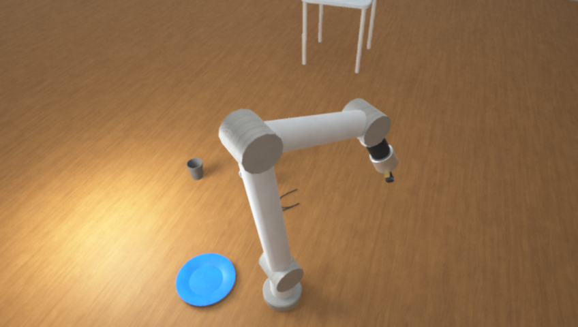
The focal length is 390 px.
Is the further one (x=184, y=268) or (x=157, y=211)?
(x=157, y=211)

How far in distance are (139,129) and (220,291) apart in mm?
1186

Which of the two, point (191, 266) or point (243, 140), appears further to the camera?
point (191, 266)

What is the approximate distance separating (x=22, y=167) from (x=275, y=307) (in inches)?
60.03

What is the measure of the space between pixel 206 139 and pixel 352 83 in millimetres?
1032

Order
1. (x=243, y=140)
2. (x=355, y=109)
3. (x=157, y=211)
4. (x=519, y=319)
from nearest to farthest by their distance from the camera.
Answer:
1. (x=243, y=140)
2. (x=355, y=109)
3. (x=519, y=319)
4. (x=157, y=211)

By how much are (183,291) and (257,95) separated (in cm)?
137.7

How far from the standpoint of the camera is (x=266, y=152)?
0.88 metres

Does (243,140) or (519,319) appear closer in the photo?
(243,140)

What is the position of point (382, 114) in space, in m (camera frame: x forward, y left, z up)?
(1.171, -0.282, 0.149)

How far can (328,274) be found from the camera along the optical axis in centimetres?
149.6

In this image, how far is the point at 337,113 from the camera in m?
1.11

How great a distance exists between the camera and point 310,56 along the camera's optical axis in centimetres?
282.9

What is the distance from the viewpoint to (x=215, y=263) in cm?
153.3

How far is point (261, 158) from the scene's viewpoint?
880 mm

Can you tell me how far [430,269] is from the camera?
4.942 feet

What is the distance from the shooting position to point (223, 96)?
245.4cm

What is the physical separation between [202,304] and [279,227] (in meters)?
0.52

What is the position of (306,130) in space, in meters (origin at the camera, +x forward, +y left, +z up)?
(0.983, -0.044, 0.084)

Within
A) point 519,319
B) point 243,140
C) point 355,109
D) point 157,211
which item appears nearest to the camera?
point 243,140

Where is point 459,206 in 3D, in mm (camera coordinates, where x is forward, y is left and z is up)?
(1741, -761, -194)

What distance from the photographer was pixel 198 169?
6.041ft

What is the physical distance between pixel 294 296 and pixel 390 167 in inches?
22.51
